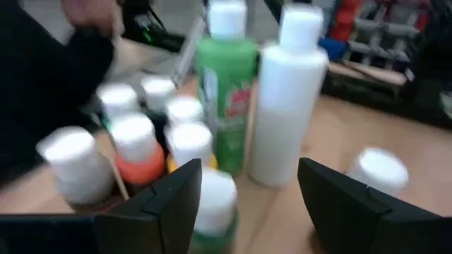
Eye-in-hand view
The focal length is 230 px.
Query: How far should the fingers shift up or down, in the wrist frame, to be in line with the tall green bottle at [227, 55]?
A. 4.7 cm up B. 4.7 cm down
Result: A. 4.7 cm up
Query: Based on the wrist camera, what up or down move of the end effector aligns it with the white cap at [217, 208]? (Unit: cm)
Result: 1.8 cm down
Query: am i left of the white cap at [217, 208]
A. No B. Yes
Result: A. No
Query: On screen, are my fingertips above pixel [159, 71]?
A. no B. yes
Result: A. no
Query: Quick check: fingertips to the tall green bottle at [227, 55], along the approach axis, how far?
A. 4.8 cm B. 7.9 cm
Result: B. 7.9 cm
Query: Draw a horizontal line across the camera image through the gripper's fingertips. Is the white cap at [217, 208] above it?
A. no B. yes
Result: A. no
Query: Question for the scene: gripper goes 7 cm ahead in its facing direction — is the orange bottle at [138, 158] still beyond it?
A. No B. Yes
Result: A. No
